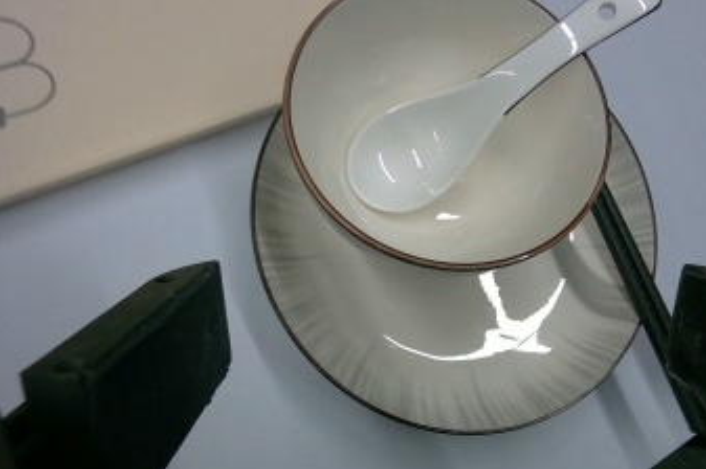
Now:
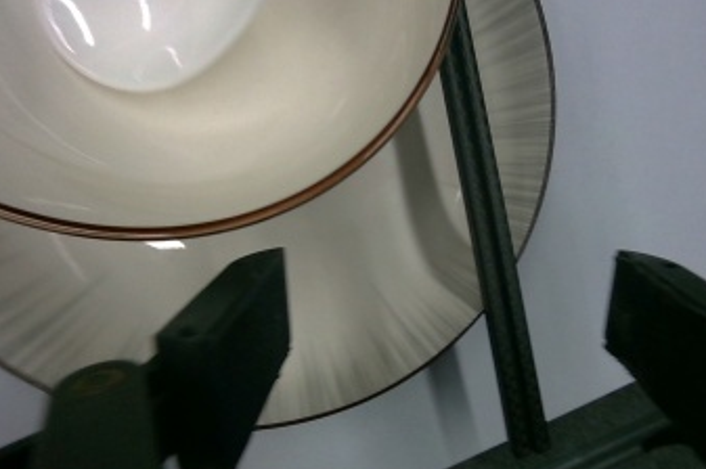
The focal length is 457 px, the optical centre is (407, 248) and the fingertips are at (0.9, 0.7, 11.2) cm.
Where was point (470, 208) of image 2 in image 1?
[614, 252]
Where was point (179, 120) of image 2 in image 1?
[424, 227]
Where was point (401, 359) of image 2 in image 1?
[592, 368]
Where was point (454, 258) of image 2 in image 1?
[603, 294]
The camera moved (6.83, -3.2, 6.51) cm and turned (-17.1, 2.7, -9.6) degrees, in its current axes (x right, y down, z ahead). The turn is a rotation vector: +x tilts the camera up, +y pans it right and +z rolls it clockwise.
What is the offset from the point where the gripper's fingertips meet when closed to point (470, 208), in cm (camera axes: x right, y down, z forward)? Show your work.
Same point in image 1: (614, 252)
Lens distortion: small
Corrected for the turn = (614, 252) rotated by (17.1, -2.7, 9.6) degrees = (602, 148)
Disparity in x = 602 - 470 = 132 px
Pixels from centre = 602 - 407 = 195 px
Depth = (focal length * move right - pixels from centre * move ahead) / disparity = (457 * 6.83 - 195 * 6.51) / 132 = (3121.31 - 1269.45) / 132 = 1851.86 / 132 = 14.0 cm
Right of the camera = (x - centre x) * depth / focal length = (470 - 407) * 14.0 / 457 = 1.9 cm
Down from the camera = (y - centre y) * depth / focal length = (208 - 248) * 14.0 / 457 = -1.2 cm
From the fingertips = (right, down, depth) - fingertips = (1.9, -1.2, 14.0) - (0.9, 0.7, 11.2) = (1.0, -1.9, 2.8) cm
Between the fingers? no
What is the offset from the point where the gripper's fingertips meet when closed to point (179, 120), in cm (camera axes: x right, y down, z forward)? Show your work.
Same point in image 1: (424, 227)
Lens distortion: small
Corrected for the turn = (424, 227) rotated by (17.1, -2.7, 9.6) degrees = (418, 86)
Disparity in x = 418 - 179 = 239 px
Pixels from centre = 418 - 407 = 11 px
Depth = (focal length * move right - pixels from centre * move ahead) / disparity = (457 * 6.83 - 11 * 6.51) / 239 = (3121.31 - 71.61) / 239 = 3049.7 / 239 = 12.8 cm
Right of the camera = (x - centre x) * depth / focal length = (179 - 407) * 12.8 / 457 = -6.4 cm
Down from the camera = (y - centre y) * depth / focal length = (120 - 248) * 12.8 / 457 = -3.6 cm
From the fingertips = (right, down, depth) - fingertips = (-6.4, -3.6, 12.8) - (0.9, 0.7, 11.2) = (-7.3, -4.3, 1.6) cm
Between the fingers? no
